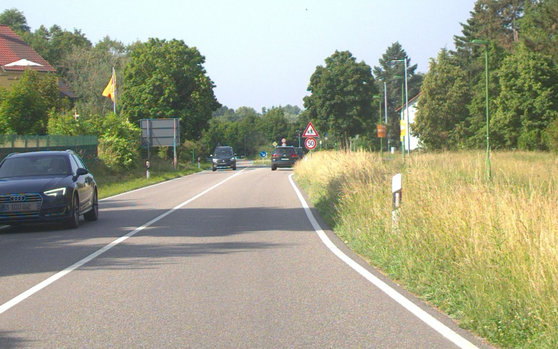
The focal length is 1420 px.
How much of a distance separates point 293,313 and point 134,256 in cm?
625

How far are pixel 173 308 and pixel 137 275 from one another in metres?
3.08

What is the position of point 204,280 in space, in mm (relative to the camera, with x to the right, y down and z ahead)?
(-801, 1129, 15222)

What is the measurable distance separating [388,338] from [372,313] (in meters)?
1.57

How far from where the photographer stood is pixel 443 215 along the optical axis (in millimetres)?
15293

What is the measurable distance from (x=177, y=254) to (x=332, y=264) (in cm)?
234

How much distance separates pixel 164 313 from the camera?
12.3m

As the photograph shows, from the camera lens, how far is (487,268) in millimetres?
11634

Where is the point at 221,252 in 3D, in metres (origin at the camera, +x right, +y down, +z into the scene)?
(-0.77, 1.04, 19.05)

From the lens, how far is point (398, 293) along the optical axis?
1404 cm

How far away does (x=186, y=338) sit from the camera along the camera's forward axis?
10759 mm

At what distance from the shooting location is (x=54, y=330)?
444 inches

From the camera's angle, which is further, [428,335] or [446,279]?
[446,279]

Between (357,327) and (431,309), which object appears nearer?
(357,327)

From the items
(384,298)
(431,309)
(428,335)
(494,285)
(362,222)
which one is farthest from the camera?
(362,222)

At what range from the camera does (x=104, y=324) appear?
11667 millimetres

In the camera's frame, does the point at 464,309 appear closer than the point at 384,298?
Yes

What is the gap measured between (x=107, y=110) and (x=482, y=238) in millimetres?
61569

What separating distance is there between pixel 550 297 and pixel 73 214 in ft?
55.9

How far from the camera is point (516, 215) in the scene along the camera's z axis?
13.9 metres

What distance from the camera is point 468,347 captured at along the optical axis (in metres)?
10.5

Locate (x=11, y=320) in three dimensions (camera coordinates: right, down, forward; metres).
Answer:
(-2.24, 1.22, 11.88)

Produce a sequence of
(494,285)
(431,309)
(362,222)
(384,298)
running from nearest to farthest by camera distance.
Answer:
(494,285) < (431,309) < (384,298) < (362,222)
